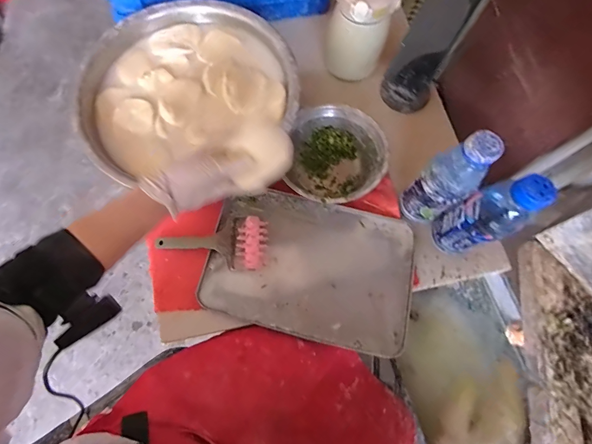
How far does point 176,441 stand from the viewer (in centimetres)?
40.8

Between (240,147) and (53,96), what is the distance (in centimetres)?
164.7

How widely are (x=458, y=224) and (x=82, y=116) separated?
2.085 feet

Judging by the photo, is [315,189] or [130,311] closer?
[315,189]

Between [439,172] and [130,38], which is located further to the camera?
[130,38]

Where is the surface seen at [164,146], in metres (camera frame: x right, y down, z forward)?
(-0.233, -0.133, 0.574)

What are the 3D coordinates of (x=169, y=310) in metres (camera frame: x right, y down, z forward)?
(-0.221, 0.153, 0.565)

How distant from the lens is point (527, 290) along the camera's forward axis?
562 millimetres

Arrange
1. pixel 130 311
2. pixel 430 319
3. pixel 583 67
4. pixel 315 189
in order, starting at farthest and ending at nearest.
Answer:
pixel 130 311 > pixel 583 67 > pixel 430 319 > pixel 315 189

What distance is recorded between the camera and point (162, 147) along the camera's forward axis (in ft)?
1.884

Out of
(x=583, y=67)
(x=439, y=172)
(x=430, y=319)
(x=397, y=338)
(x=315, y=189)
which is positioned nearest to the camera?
(x=439, y=172)

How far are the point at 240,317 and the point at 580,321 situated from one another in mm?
484

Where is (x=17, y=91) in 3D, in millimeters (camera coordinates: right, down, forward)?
(-1394, -653, 1557)

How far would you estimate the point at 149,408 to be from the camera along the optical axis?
17.30 inches

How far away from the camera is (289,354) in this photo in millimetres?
543

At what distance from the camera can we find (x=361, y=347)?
0.551 meters

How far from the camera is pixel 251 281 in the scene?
0.579 m

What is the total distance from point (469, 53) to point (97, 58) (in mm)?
1293

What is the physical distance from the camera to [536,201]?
433mm

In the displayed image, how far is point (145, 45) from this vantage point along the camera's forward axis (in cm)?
62.4

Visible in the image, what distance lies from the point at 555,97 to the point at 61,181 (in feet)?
6.277

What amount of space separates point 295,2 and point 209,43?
23.1 centimetres

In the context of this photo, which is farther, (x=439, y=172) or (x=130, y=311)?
(x=130, y=311)
